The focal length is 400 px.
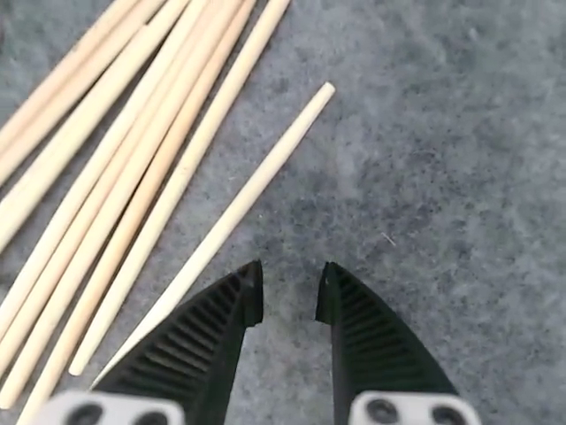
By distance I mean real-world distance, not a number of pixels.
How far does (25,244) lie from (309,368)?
10.3 cm

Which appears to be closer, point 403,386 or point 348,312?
point 403,386

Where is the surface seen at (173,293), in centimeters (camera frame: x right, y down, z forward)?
(-3.4, 2.7, 13.0)

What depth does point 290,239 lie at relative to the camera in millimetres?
129

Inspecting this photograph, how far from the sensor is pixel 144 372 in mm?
83

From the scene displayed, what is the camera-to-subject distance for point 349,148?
12.7 cm

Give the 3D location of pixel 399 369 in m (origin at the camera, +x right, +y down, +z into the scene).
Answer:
(0.025, 0.033, 0.083)

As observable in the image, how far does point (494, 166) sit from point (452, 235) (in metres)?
0.03

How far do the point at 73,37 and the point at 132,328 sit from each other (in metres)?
0.10

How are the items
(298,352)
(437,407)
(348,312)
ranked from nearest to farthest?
(437,407)
(348,312)
(298,352)

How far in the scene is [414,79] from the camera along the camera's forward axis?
4.91 inches

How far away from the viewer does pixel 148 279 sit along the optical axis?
13.3 cm

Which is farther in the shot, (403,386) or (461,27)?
(461,27)

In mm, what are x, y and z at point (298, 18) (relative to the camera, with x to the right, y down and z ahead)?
(6, -60, 127)

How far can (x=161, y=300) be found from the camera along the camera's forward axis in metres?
0.13

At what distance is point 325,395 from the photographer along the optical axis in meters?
0.13

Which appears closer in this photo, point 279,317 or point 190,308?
point 190,308

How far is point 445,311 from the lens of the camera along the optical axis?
12.6 cm

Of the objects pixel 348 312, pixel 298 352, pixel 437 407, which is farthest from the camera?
pixel 298 352

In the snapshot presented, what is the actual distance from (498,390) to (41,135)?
16.6cm

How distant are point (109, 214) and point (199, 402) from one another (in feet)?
0.24

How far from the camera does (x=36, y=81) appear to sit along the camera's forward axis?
13.4 cm
